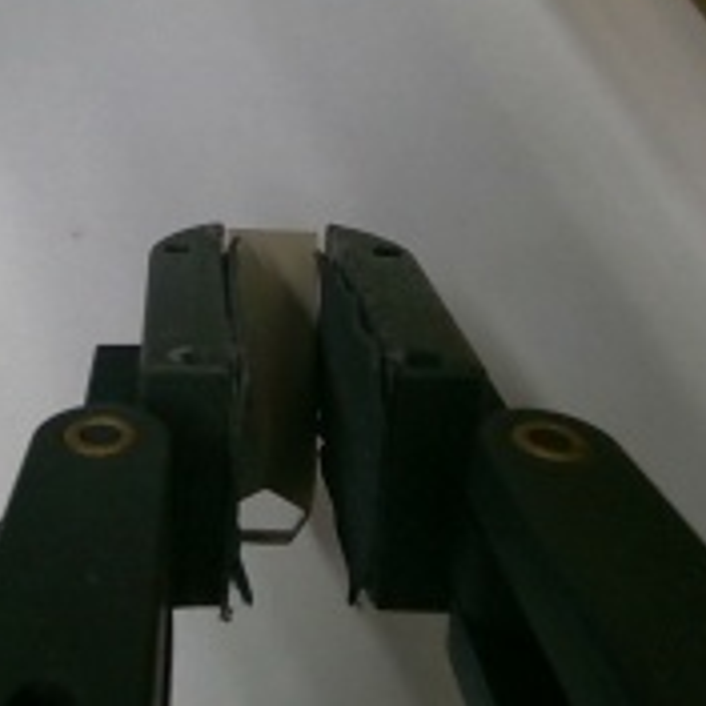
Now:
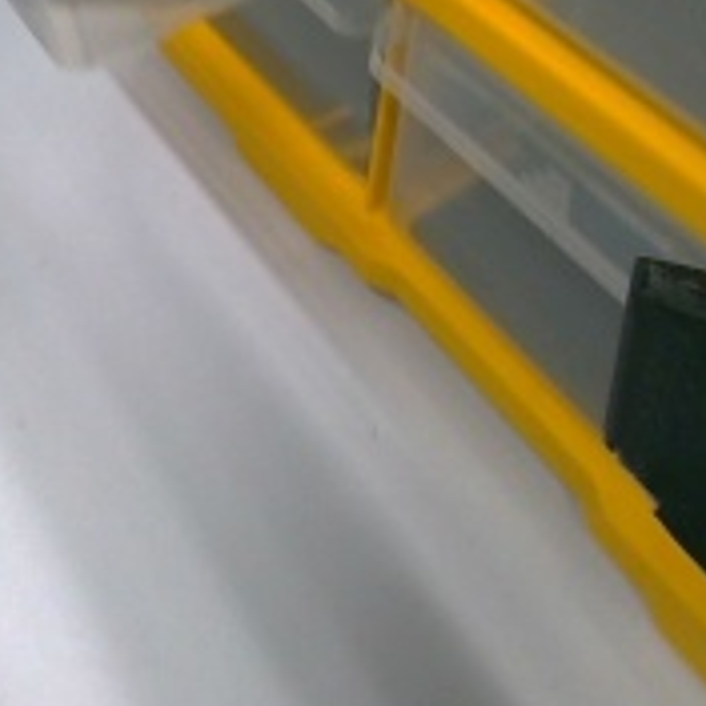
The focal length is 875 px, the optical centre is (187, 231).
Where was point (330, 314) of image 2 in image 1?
[654, 93]
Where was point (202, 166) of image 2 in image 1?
out of view
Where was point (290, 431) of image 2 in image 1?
[569, 305]
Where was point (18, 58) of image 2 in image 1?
out of view
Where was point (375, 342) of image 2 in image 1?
out of view
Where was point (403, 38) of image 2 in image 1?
out of view
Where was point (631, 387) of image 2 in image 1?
on the gripper
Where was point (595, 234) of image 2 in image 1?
out of view
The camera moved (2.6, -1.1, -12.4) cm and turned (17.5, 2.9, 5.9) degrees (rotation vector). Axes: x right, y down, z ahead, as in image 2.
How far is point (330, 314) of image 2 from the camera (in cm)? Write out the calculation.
Same point in image 1: (654, 93)
Lens distortion: small
With the camera's turn undone = (654, 93) rotated by (-17.5, -2.9, -5.9) degrees = (592, 318)
Shift in x = 592 - 330 = 262 px
Pixels from centre = 592 - 187 = 405 px
Depth = (focal length × move right - pixels from centre × move ahead) / shift = (875 × 2.6 - 405 × (-12.4)) / 262 = (2275 - (-5022)) / 262 = 7297 / 262 = 27.9 cm
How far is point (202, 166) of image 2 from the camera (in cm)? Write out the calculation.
Same point in image 1: out of view, so can't triangulate
Depth by eye ≈ 32.2 cm
